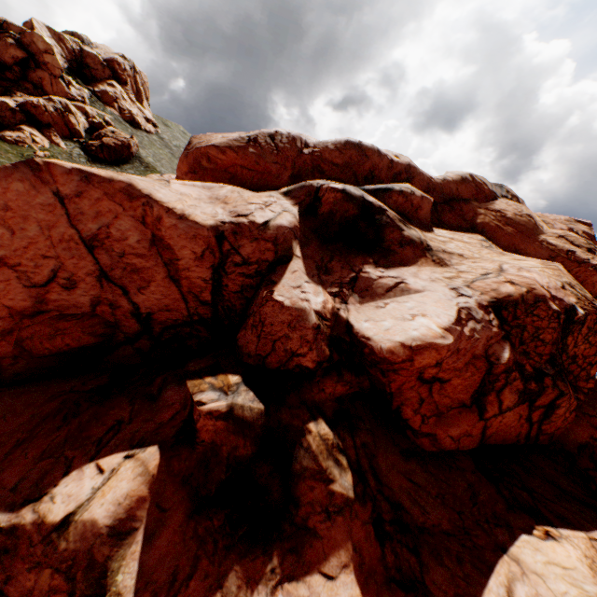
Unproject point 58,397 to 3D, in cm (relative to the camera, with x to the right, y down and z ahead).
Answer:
(-1097, 454, 1363)

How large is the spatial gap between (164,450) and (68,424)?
420cm

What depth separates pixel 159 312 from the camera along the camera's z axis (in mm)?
17922

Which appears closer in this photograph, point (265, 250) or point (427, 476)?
point (427, 476)

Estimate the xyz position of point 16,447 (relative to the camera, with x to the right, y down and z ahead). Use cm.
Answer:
(-1129, 595, 1195)

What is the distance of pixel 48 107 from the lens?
4728cm

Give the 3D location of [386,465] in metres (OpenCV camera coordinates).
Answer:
(3.90, 7.41, 13.22)

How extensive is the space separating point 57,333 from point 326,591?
1714cm

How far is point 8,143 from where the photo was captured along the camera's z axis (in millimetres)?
41938

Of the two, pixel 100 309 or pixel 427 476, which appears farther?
pixel 100 309

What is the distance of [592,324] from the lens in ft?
53.8

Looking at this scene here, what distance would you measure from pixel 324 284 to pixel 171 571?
1371 cm

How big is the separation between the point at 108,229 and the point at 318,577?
1882cm

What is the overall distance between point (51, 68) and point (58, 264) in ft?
202

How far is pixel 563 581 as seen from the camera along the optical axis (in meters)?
9.78

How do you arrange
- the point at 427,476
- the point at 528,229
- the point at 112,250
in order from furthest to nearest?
1. the point at 528,229
2. the point at 112,250
3. the point at 427,476

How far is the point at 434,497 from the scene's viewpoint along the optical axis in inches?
486

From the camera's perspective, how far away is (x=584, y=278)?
83.8 ft

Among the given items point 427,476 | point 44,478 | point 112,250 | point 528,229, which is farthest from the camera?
point 528,229

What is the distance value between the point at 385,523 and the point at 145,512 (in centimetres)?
909

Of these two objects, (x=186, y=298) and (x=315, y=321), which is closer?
(x=315, y=321)

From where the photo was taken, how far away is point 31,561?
972cm

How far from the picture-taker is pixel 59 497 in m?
10.6
